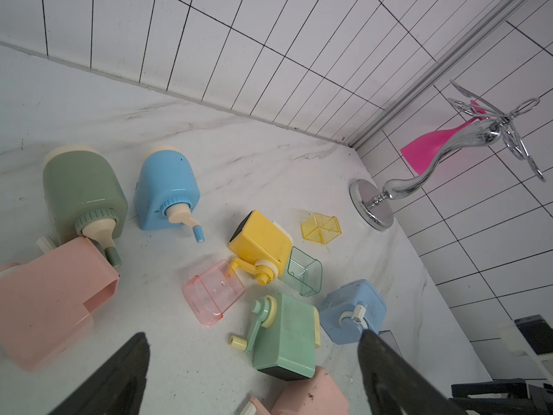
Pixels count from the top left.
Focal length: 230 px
<question>Quick one: fingertip distance to the pink tray at pixel (213, 292), in mm? Roughly is fine. Don't use digits.</question>
<answer>one hundred eighty-one millimetres</answer>
<question>Quick one: fingertip distance to the yellow sharpener, in mm? Roughly is fine. Don't use digits.</question>
<answer>two hundred thirty millimetres</answer>
<question>Quick one: fingertip distance to the yellow tray at pixel (321, 228), in mm? Roughly is fine. Don't use digits.</question>
<answer>three hundred fifty-eight millimetres</answer>
<question>Quick one: fingertip distance to the green tray at pixel (302, 270), in mm? Roughly is fine. Don't use digits.</question>
<answer>three hundred eleven millimetres</answer>
